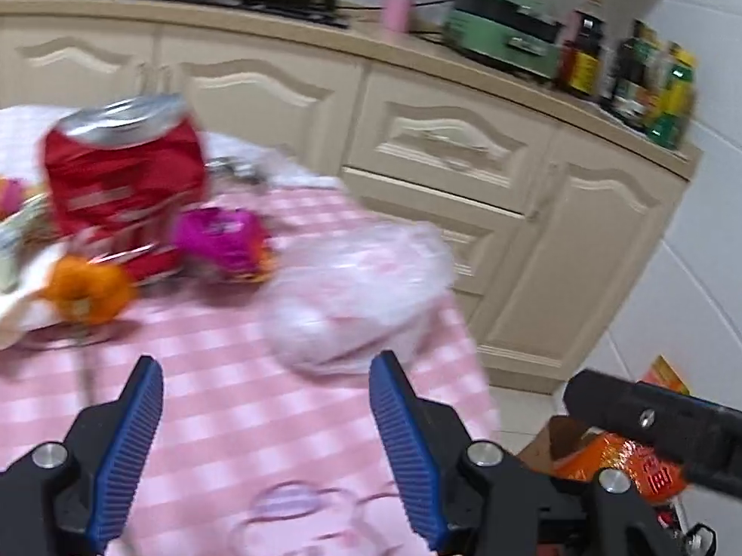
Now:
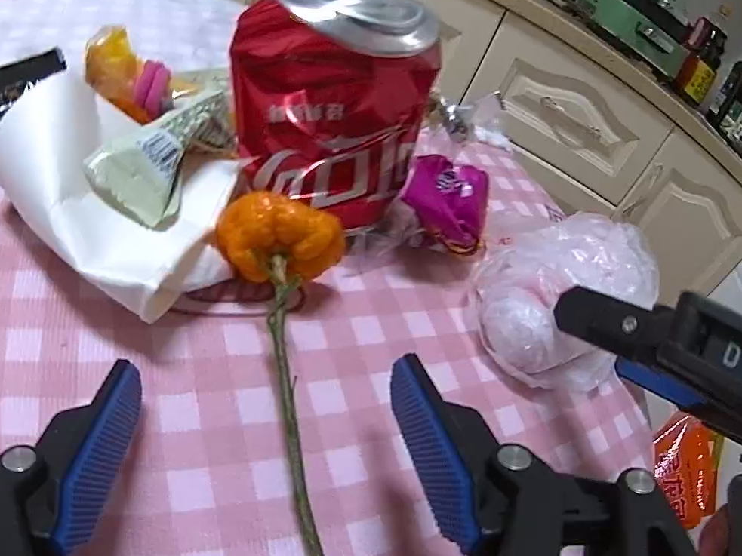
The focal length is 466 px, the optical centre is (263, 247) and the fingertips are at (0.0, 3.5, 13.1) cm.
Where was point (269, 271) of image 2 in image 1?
[71, 311]
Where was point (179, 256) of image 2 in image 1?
[10, 305]
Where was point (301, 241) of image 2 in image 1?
[89, 287]
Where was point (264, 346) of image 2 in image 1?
[84, 365]
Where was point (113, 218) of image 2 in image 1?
out of view
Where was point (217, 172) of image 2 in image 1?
[51, 250]
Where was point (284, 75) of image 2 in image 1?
[74, 175]
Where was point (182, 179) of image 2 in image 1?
[27, 259]
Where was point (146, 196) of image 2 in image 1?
out of view
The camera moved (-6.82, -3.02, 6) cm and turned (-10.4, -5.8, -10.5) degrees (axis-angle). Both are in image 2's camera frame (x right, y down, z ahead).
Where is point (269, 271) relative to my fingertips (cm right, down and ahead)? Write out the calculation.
Match in image 1: (71, 311)
Lens distortion: too large to triangulate
Depth ≈ 15.2 cm
Right of the camera = (x - centre x) × depth / focal length = (269 - 263) × 15.2 / 466 = 0.2 cm
Down from the camera = (y - centre y) × depth / focal length = (271 - 247) × 15.2 / 466 = 0.8 cm
From the fingertips = (right, down, depth) - fingertips = (0.2, 0.8, 15.2) - (0.0, 3.5, 13.1) = (0.2, -2.7, 2.1) cm
Between the fingers? no
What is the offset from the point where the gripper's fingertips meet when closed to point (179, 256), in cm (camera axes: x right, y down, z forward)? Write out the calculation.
Match in image 1: (10, 305)
Lens distortion: too large to triangulate
Depth ≈ 13.6 cm
Right of the camera = (x - centre x) × depth / focal length = (179 - 263) × 13.6 / 466 = -2.5 cm
Down from the camera = (y - centre y) × depth / focal length = (256 - 247) × 13.6 / 466 = 0.3 cm
From the fingertips = (right, down, depth) - fingertips = (-2.5, 0.3, 13.6) - (0.0, 3.5, 13.1) = (-2.5, -3.2, 0.5) cm
Between the fingers? no
